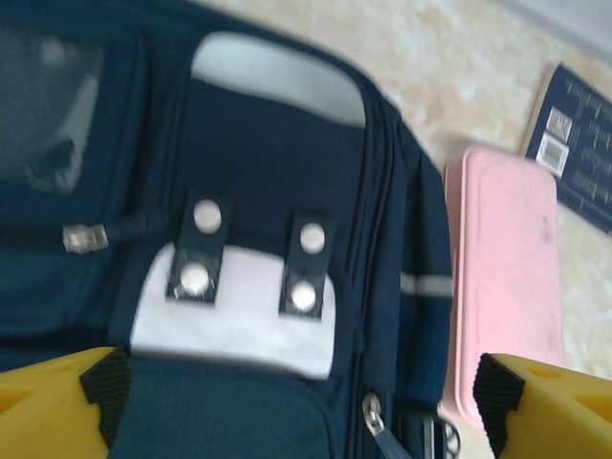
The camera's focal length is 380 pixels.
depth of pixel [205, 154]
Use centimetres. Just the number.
20.1

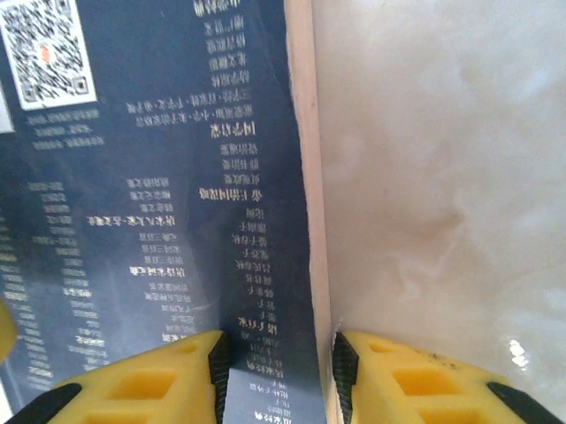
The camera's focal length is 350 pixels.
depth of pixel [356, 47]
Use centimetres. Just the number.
7.1

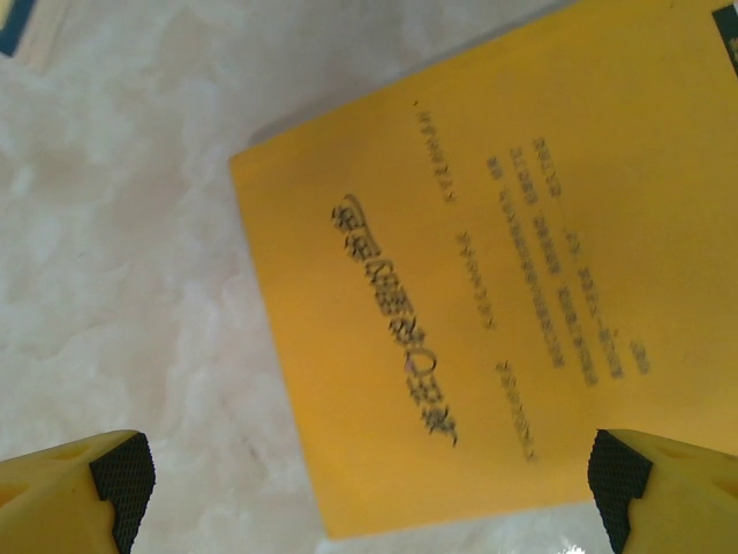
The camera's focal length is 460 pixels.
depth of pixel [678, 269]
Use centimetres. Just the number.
12.6

